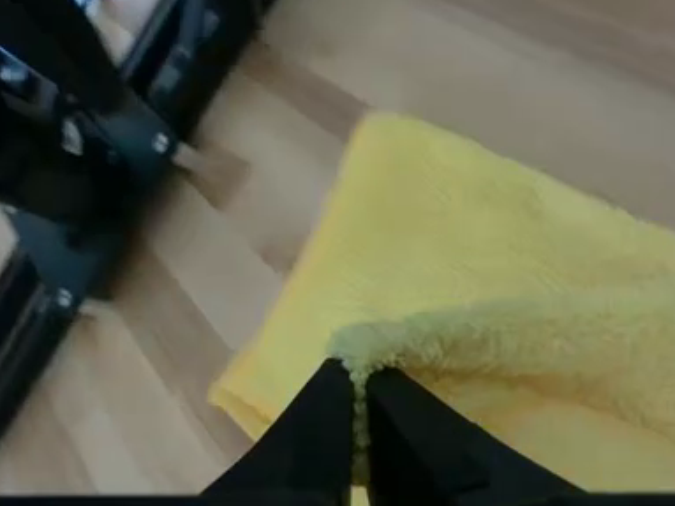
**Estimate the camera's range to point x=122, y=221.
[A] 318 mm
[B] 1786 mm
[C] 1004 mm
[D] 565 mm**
[A] 318 mm

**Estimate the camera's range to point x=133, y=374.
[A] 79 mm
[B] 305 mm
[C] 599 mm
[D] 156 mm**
[B] 305 mm

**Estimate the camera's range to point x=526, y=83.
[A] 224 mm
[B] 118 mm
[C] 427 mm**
[A] 224 mm

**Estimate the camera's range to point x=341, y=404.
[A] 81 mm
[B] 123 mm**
[A] 81 mm

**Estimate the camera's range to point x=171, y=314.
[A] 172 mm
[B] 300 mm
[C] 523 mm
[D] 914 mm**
[B] 300 mm

